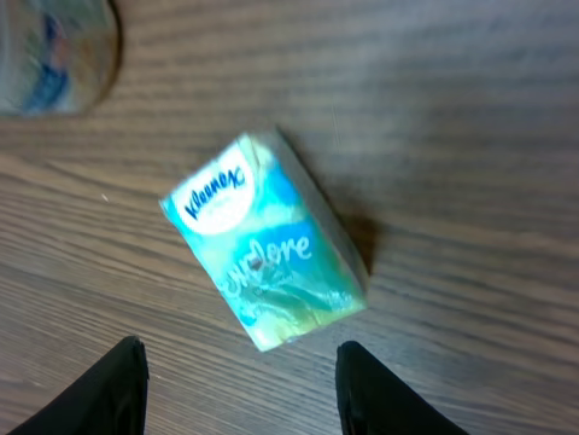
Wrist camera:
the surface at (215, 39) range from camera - 0.155m.
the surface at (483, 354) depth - 0.159m.
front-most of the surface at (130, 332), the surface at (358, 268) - The surface at (358, 268).
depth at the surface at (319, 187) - 0.160m.
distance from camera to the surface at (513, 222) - 0.144m.
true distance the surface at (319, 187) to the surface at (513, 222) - 0.069m.
